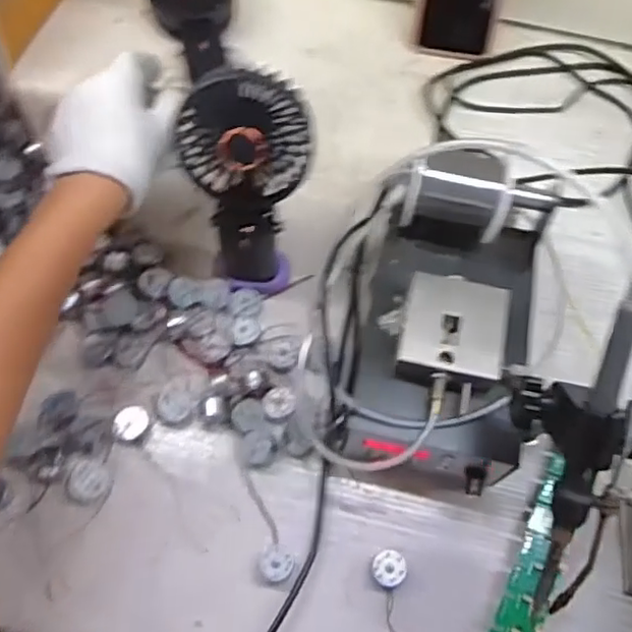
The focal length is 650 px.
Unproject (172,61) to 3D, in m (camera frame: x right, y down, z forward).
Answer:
(-0.131, -0.233, 0.597)

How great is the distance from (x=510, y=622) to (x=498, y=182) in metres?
0.282

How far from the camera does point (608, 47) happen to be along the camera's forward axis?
0.643 metres

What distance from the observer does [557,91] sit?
0.627 meters

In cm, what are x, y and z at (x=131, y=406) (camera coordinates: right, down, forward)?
(-13.1, 6.5, 46.6)

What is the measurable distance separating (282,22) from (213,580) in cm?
51.6

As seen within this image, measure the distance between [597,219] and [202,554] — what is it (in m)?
0.412

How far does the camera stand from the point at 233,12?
637mm

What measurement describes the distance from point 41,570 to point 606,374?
1.184 feet

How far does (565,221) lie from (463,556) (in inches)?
11.24

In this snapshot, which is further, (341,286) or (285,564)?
(341,286)

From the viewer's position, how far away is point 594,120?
0.615m

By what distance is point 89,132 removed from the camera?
423 millimetres

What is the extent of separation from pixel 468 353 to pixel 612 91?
37.3cm

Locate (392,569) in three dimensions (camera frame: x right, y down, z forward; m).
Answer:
(0.050, 0.167, 0.430)

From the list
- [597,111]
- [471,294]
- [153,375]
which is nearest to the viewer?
[471,294]

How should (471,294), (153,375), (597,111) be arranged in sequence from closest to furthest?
(471,294) → (153,375) → (597,111)

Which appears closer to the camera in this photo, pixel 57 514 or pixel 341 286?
pixel 57 514

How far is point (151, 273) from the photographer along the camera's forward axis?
1.666 ft

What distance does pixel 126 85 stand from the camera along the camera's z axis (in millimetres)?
435

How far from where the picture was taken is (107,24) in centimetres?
60.9

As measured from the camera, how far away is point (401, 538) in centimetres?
44.8

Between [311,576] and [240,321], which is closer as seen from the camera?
[311,576]
